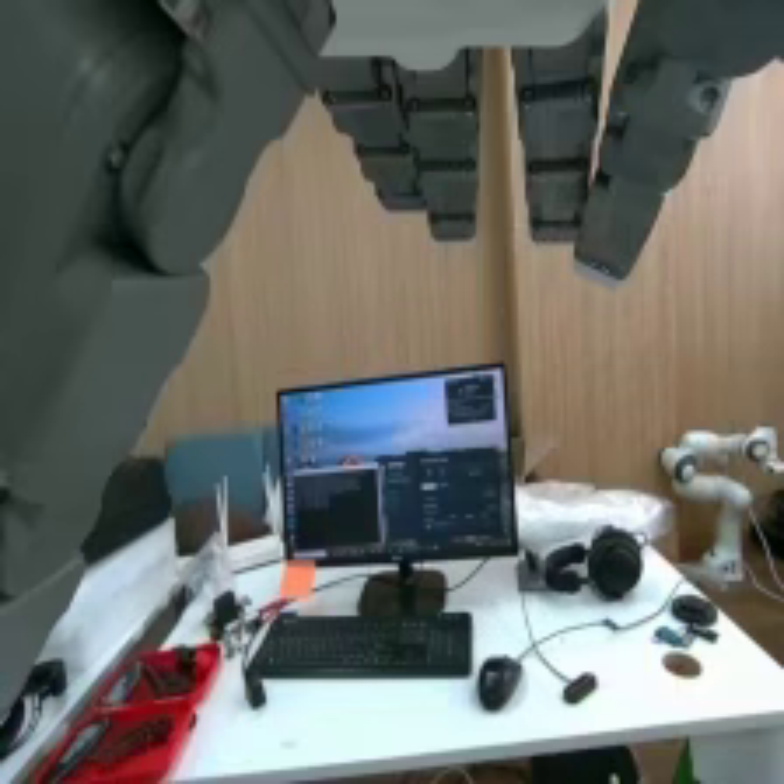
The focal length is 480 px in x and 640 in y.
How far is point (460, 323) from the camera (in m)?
2.780
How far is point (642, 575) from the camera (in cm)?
108.9
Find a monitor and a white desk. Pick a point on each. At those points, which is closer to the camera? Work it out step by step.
Monitor: at (397, 477), depth ≈ 110.0 cm
White desk: at (369, 722), depth ≈ 80.0 cm
Depths: 80.0 < 110.0
Answer: white desk
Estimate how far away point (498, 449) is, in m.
1.060
